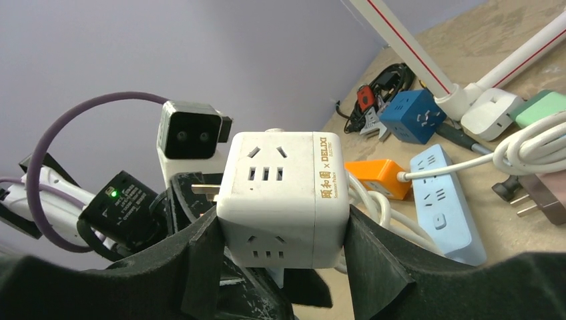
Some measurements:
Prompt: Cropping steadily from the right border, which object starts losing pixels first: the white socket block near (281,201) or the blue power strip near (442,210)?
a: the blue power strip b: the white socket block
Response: a

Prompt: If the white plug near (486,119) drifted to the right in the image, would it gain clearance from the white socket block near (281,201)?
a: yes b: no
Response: a

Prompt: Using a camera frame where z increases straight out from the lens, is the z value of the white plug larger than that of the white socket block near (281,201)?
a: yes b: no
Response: a

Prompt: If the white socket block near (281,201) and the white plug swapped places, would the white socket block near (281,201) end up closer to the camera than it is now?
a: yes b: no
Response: b

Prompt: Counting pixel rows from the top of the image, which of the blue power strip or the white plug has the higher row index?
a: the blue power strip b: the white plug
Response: a

